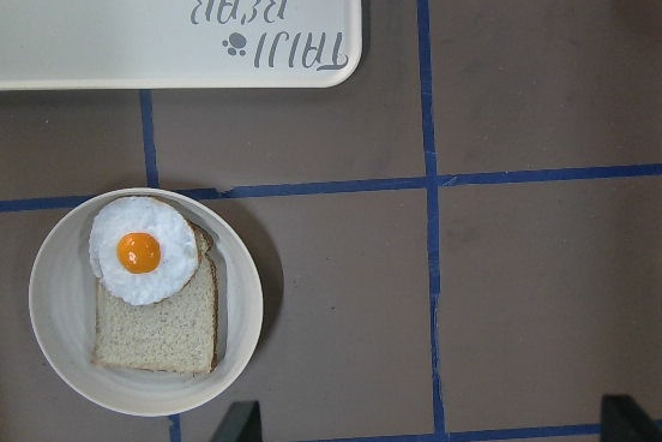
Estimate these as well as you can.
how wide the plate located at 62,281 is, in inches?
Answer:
about 7.8 in
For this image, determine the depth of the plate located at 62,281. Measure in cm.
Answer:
about 49.0 cm
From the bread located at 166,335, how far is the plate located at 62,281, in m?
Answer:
about 0.103 m
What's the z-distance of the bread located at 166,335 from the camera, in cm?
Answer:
about 48.9 cm
